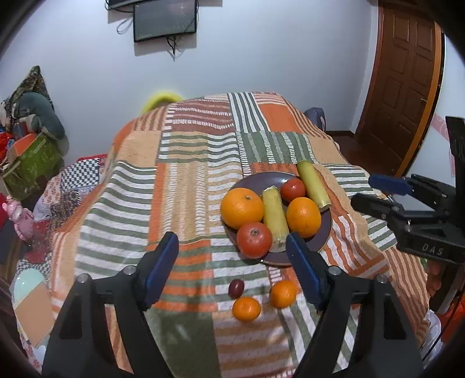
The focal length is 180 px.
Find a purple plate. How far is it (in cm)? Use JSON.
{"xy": [257, 183], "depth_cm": 34.1}
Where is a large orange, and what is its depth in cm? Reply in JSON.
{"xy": [241, 206], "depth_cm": 25.1}
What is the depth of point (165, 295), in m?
0.193
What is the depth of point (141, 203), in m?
0.306
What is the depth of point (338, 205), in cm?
31.4
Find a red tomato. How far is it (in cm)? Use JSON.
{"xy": [254, 236], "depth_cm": 21.6}
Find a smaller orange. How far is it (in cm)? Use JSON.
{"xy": [283, 293], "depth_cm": 18.0}
